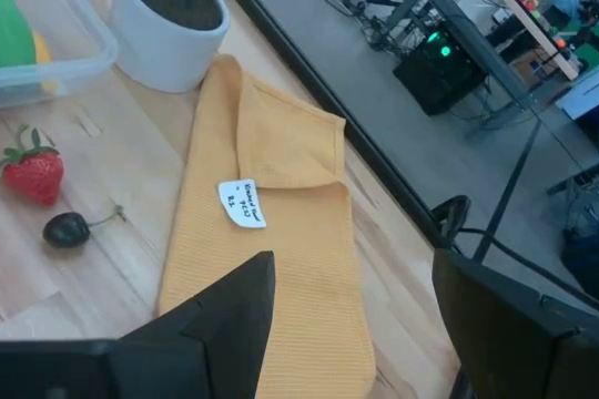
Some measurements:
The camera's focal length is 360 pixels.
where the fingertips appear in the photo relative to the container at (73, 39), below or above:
below
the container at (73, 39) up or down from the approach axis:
up
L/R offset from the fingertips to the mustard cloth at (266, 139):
left by 6.7 cm
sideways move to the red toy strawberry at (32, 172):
left by 19.5 cm
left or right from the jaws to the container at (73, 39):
left
